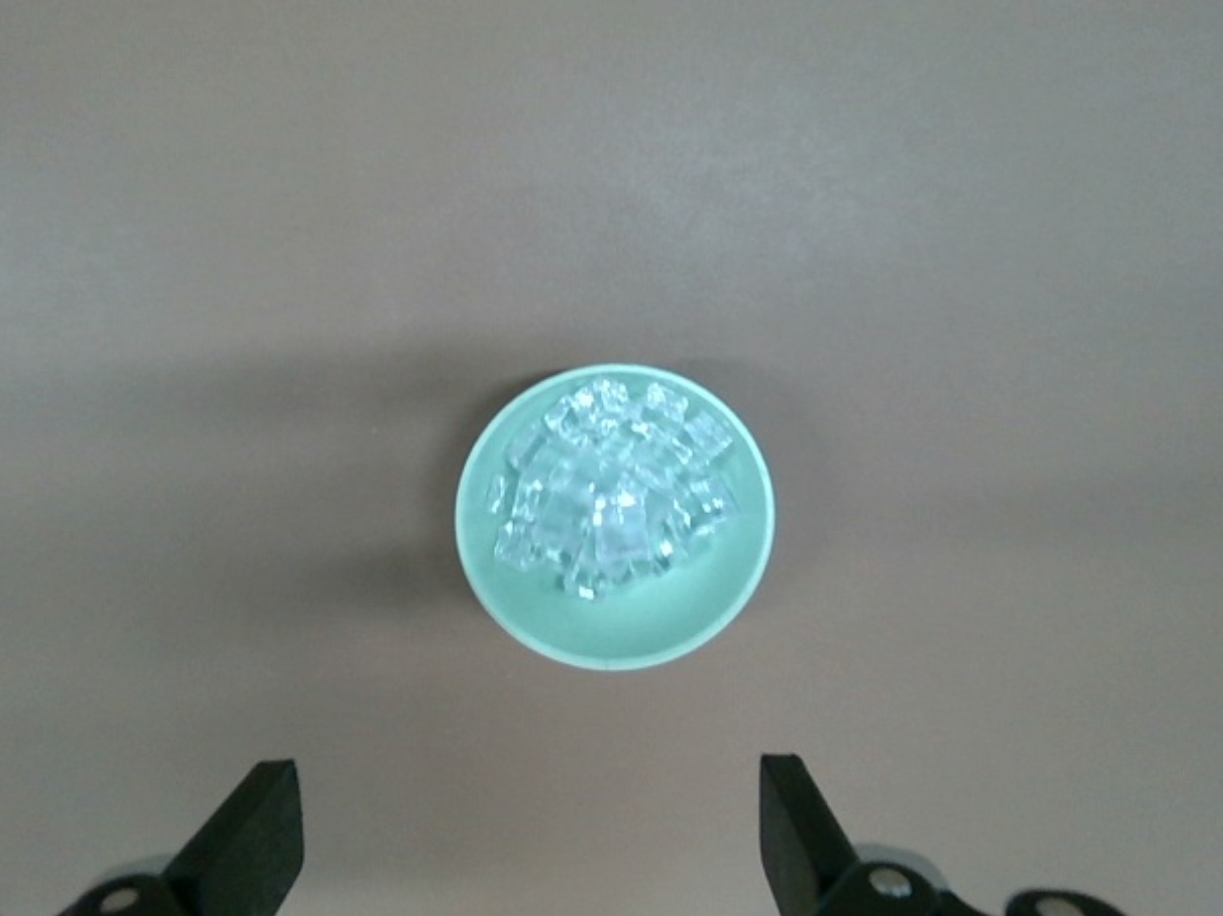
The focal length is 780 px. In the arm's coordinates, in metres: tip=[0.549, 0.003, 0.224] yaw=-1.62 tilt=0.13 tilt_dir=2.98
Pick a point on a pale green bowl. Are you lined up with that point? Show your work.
Pale green bowl: pixel (654, 620)
Spot straight below the gripper: (559, 512)
Offset right in the image ≈ 0.044 m
Offset up in the image ≈ -0.050 m
Image right, in the arm's axes = (cos(yaw), sin(yaw)) = (cos(-1.62), sin(-1.62)) = (-0.049, -0.999)
Image up, in the arm's axes = (-sin(yaw), cos(yaw)) = (0.999, -0.049)
Move = offset right * image right + offset up * image up = 0.044 * (-0.049, -0.999) + (-0.050) * (0.999, -0.049) = (-0.052, -0.042) m
Goal = tip + move = (0.549, 0.003) + (-0.052, -0.042) = (0.497, -0.039) m
Length of the move = sqrt((-0.052)^2 + (-0.042)^2) = 0.067 m
Lined up (within 0.02 m)? 0.067 >= 0.02, so no
